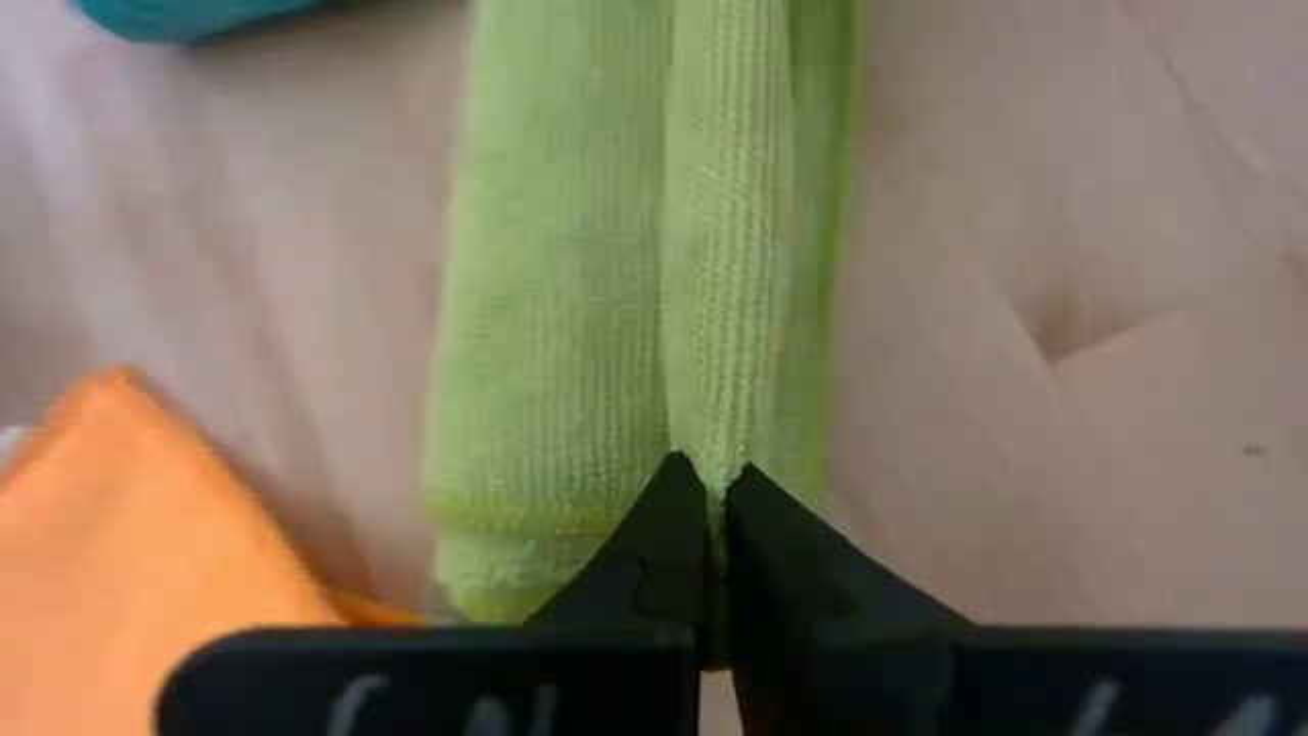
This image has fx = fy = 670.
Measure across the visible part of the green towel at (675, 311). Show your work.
Real size ≈ 7.3 cm
Endpoints: (443, 293), (826, 323)
Apparent size = √((826 - 443)² + (323 - 293)²) = 384 px
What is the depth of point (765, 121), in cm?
11.1
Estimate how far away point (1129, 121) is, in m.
0.13
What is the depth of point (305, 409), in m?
0.15
